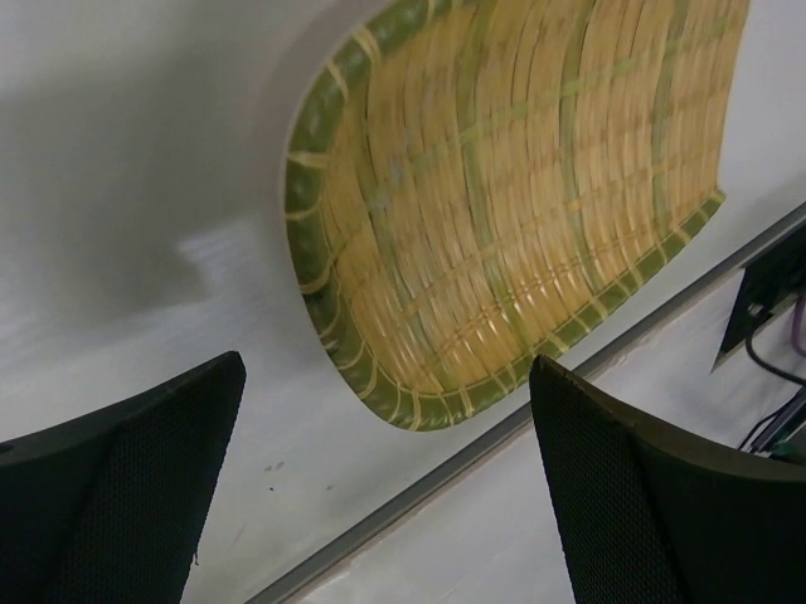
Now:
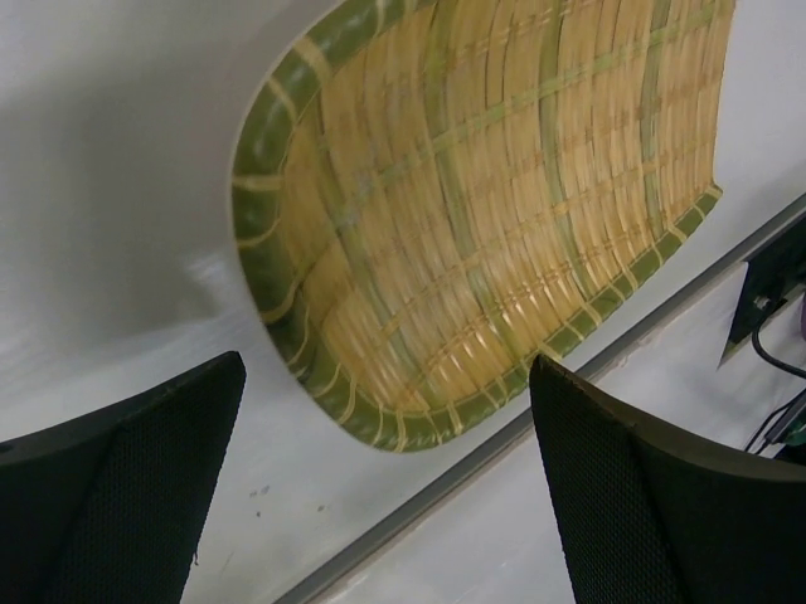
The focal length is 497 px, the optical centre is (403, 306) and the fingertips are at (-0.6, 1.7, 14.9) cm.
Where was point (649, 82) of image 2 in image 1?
[662, 88]
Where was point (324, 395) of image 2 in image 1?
[349, 369]
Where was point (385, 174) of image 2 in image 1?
[416, 162]
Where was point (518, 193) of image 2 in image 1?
[535, 188]
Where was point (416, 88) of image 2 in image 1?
[450, 82]
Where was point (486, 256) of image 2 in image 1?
[502, 246]
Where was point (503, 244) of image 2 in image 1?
[518, 236]
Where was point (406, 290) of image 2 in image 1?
[426, 275]
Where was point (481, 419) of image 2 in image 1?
[491, 403]
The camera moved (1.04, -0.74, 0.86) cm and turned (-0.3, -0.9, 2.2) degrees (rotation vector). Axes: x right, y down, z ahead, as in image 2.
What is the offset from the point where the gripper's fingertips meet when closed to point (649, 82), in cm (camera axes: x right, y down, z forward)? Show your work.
Same point in image 1: (662, 88)
Lens distortion: small
With the camera's turn undone = (662, 88) rotated by (0.3, 0.9, -2.2) degrees = (664, 73)
Parallax in x = 664 - 649 = 15 px
Pixels from centre = 664 - 403 = 261 px
Depth = (focal length · move right - pixels from centre · move ahead) / parallax = (497 · 1.04 - 261 · 0.86) / 15 = (516.88 - 224.46) / 15 = 292.42 / 15 = 19.5 cm
Right of the camera ≈ 9.8 cm
Down from the camera ≈ -8.9 cm
From the fingertips = (right, down, depth) - fingertips = (9.8, -8.9, 19.5) - (-0.6, 1.7, 14.9) = (10.4, -10.6, 4.6) cm
Would the fingertips close on that exact spot? no
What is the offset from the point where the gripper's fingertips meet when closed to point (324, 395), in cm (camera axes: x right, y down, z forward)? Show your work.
Same point in image 1: (349, 369)
Lens distortion: small
With the camera's turn undone = (349, 369) rotated by (0.3, 0.9, -2.2) degrees = (359, 368)
Parallax in x = 359 - 324 = 35 px
Pixels from centre = 359 - 403 = -44 px
Depth = (focal length · move right - pixels from centre · move ahead) / parallax = (497 · 1.04 - (-44) · 0.86) / 35 = (516.88 - (-37.84)) / 35 = 554.72 / 35 = 15.8 cm
Right of the camera = (x - centre x) · depth / focal length = (324 - 403) · 15.8 / 497 = -2.5 cm
Down from the camera = (y - centre y) · depth / focal length = (395 - 306) · 15.8 / 497 = 2.8 cm
From the fingertips = (right, down, depth) - fingertips = (-2.5, 2.8, 15.8) - (-0.6, 1.7, 14.9) = (-1.9, 1.1, 0.9) cm
Would the fingertips close on that exact spot? maybe
